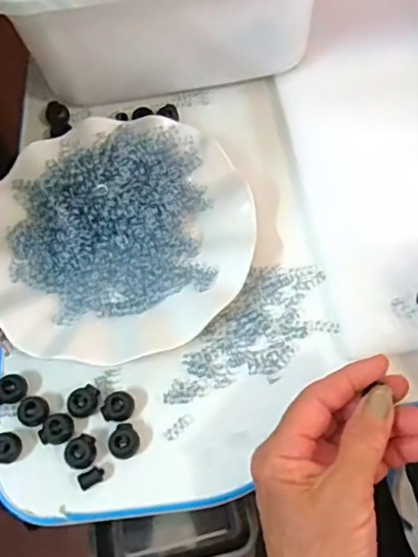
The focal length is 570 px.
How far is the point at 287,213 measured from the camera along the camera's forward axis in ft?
1.358

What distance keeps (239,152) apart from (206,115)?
0.144 ft

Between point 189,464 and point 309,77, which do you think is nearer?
point 189,464

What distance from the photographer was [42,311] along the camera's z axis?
37.4cm

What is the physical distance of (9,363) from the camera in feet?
1.238

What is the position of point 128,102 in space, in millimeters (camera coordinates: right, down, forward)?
(-62, -138, 448)

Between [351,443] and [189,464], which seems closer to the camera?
[351,443]

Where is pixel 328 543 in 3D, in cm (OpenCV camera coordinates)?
(5.6, 12.3, 26.6)

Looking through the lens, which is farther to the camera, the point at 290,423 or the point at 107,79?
the point at 107,79

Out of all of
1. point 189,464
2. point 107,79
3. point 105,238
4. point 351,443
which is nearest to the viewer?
point 351,443

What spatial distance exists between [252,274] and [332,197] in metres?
0.090

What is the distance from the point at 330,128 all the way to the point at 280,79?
6.0 centimetres

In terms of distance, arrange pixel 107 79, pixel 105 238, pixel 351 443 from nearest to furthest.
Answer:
pixel 351 443
pixel 105 238
pixel 107 79

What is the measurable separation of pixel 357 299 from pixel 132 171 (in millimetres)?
178

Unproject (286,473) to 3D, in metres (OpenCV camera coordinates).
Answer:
(0.039, 0.098, 0.289)

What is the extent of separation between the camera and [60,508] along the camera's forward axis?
0.340m

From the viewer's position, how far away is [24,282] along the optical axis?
38.4 cm

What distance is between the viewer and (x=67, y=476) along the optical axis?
34.2 cm

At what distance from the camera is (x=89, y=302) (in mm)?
382

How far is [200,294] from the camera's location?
376 mm

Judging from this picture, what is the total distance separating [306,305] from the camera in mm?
380

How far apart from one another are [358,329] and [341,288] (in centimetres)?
3.1
